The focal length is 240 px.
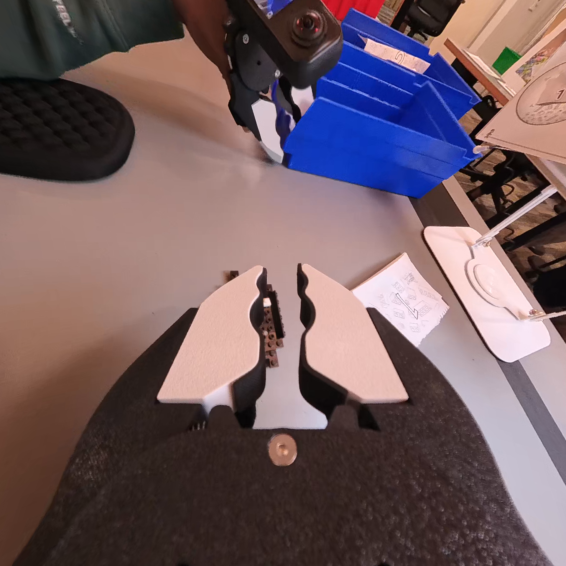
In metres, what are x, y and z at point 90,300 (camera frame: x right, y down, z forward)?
(-0.153, 0.014, 0.189)

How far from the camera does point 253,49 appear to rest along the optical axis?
21.0 cm

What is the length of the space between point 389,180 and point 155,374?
43.1 cm

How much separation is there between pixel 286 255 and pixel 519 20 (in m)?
5.708

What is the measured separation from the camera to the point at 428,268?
1.170 ft

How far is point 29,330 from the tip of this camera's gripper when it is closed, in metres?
0.185

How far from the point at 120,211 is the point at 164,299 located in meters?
0.103

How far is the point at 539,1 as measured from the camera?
313.3cm

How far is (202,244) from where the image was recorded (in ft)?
0.805

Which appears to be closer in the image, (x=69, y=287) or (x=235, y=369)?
(x=235, y=369)

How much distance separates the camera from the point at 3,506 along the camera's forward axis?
0.130 meters

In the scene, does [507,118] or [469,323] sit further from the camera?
[469,323]

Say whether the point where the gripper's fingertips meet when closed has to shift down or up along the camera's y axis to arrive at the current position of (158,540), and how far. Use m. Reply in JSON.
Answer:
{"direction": "down", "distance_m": 0.050}

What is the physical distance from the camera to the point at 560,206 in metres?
2.681

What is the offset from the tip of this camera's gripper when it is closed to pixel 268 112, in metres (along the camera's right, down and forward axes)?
(-0.016, -0.181, 0.119)

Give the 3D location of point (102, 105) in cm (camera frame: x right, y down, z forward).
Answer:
(-19.6, -19.2, 25.8)

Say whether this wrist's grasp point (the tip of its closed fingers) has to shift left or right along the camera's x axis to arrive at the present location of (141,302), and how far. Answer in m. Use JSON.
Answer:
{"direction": "left", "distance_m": 0.119}

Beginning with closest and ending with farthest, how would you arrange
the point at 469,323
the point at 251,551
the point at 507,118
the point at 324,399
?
the point at 251,551
the point at 324,399
the point at 507,118
the point at 469,323

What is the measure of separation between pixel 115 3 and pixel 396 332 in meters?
0.361

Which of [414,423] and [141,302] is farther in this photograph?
[141,302]

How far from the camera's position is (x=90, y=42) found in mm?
233

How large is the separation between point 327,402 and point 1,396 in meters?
0.208

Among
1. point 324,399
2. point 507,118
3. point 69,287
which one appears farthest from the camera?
point 507,118

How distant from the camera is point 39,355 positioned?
6.43 inches

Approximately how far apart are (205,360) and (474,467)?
70 millimetres

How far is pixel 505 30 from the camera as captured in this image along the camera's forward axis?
3366 mm

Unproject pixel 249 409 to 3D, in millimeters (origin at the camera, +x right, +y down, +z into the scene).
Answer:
(-27, 102, 191)
